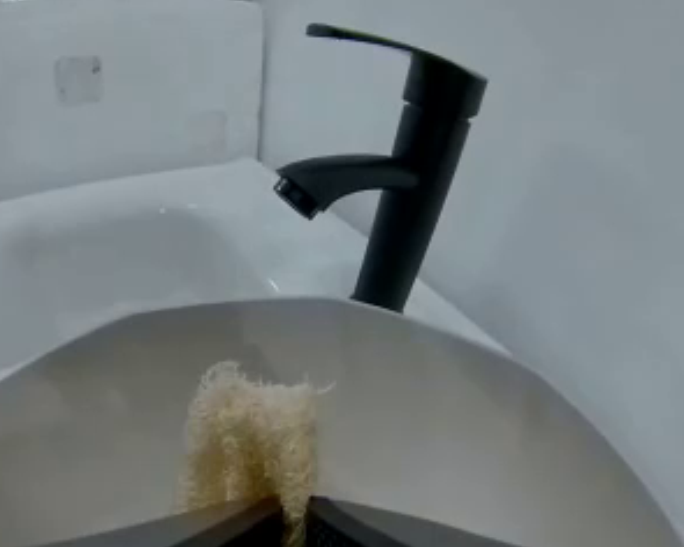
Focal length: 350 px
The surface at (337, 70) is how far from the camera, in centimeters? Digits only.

38

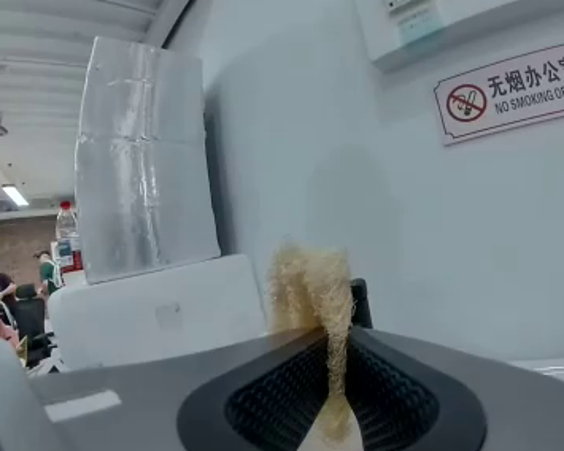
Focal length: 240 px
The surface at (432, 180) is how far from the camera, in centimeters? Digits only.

33

